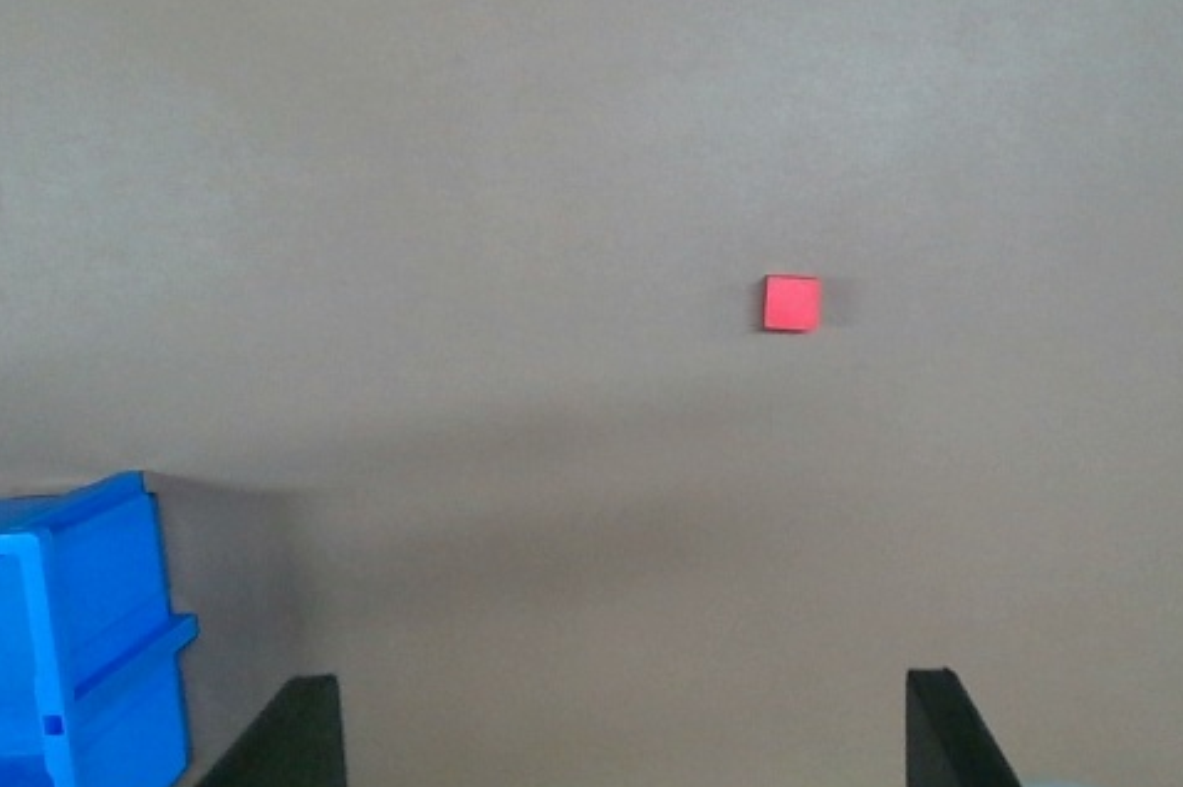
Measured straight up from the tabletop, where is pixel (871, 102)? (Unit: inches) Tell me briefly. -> Its height is 0.0 inches.
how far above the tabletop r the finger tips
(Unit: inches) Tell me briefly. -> The drop is 21.0 inches.
